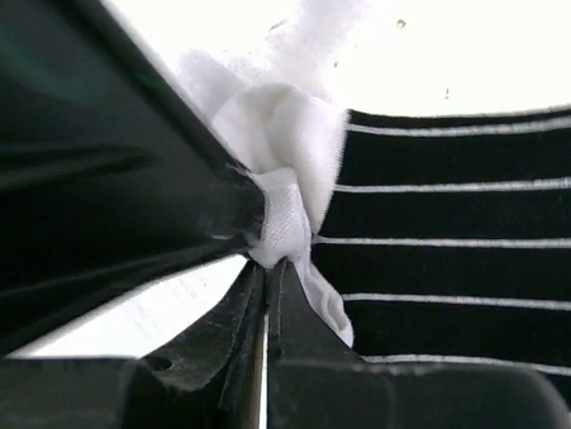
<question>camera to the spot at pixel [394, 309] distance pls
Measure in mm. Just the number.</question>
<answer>143</answer>
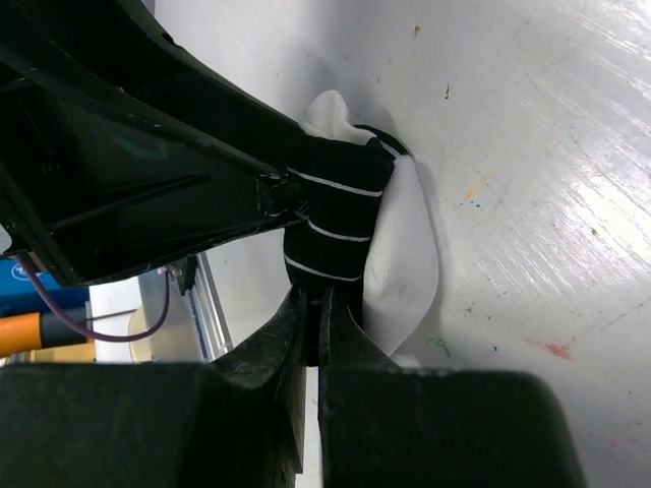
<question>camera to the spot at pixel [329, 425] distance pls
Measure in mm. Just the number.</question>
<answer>31</answer>
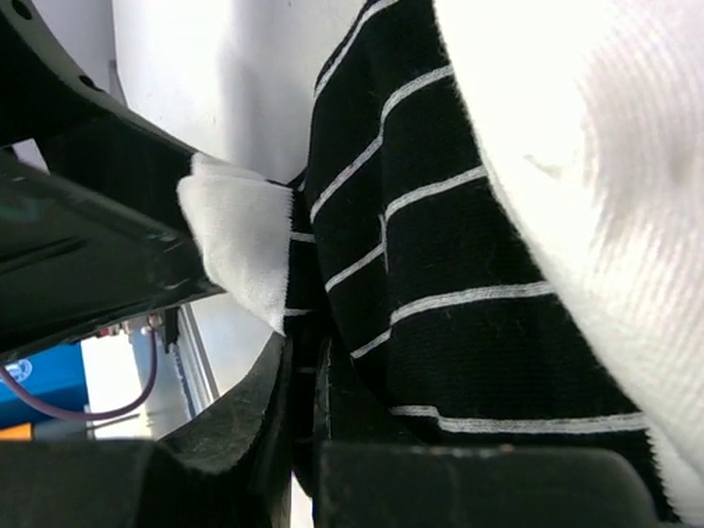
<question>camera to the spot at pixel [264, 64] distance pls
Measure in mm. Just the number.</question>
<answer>185</answer>
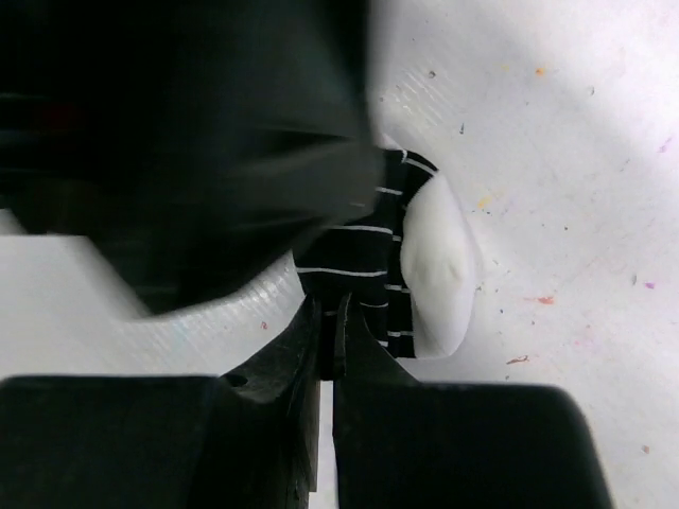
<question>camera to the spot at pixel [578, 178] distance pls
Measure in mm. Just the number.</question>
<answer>166</answer>
